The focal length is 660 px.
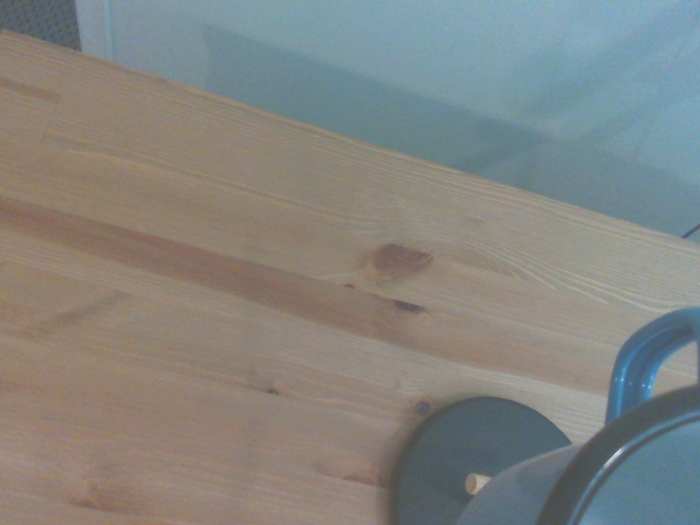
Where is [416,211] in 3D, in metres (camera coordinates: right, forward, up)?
(0.053, 0.536, 0.041)

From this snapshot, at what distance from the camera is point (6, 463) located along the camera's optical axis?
1.339 feet

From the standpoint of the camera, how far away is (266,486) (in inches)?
17.41

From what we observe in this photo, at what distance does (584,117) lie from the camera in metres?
0.897

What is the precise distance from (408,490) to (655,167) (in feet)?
2.315

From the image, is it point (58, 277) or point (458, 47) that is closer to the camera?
point (58, 277)

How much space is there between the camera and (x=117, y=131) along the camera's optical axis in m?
0.493

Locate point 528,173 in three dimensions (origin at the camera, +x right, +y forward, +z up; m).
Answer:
(0.271, 1.015, 0.137)

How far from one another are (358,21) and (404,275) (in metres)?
0.437

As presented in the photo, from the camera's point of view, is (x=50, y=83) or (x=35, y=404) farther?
(x=50, y=83)

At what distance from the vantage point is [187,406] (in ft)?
1.462

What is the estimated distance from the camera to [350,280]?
0.503 metres

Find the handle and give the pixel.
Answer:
(645, 362)

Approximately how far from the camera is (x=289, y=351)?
0.474 m

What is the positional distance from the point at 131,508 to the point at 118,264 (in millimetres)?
161

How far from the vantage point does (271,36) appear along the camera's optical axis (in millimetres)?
870

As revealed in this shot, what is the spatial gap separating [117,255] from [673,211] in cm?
87.6

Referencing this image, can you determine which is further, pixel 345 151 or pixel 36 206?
pixel 345 151
